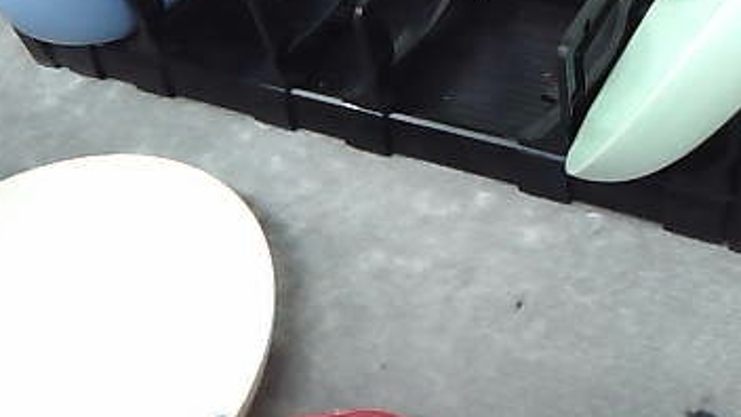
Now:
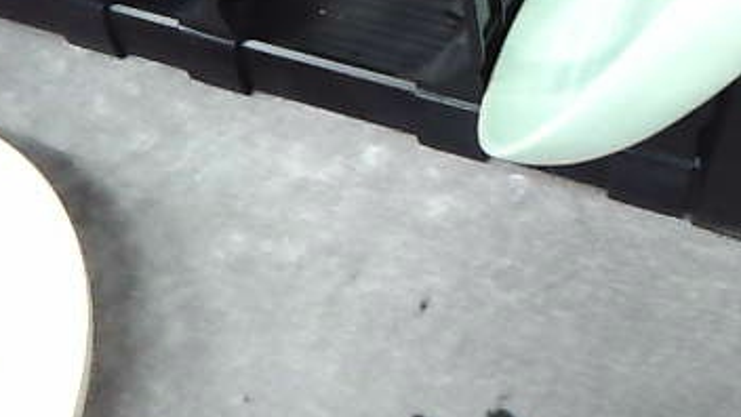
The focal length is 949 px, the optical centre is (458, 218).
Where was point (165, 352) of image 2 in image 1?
[322, 334]
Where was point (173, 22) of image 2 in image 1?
[338, 100]
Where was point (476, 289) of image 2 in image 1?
[560, 293]
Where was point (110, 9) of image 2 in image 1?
[291, 92]
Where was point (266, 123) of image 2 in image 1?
[401, 176]
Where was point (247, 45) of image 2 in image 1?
[392, 116]
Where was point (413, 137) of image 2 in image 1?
[514, 186]
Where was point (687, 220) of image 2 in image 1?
[725, 246]
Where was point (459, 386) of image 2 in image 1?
[546, 360]
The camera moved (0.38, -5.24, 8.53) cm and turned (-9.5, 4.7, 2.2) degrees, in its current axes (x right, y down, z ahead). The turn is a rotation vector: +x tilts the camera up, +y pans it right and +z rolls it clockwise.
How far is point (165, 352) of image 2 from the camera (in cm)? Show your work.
Same point in image 1: (322, 334)
Lens distortion: small
Corrected for the turn = (322, 334) rotated by (9.5, -4.7, -2.2) degrees = (244, 183)
Shift in y = 183 - 352 = -169 px
Pixels from centre = 183 - 218 = -35 px
Depth = (focal length * move down - pixels from centre * move ahead) / shift = (949 * (-5.24) - (-35) * 8.53) / (-169) = (-4972.76 - (-298.55)) / (-169) = -4674.21 / (-169) = 27.7 cm
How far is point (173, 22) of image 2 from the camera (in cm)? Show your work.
Same point in image 1: (338, 100)
Lens distortion: small
Corrected for the turn = (338, 100) rotated by (9.5, -4.7, -2.2) degrees = (244, -61)
Shift in y = -61 - 22 = -83 px
Pixels from centre = -61 - 218 = -279 px
Depth = (focal length * move down - pixels from centre * move ahead) / shift = (949 * (-5.24) - (-279) * 8.53) / (-83) = (-4972.76 - (-2379.87)) / (-83) = -2592.89 / (-83) = 31.2 cm
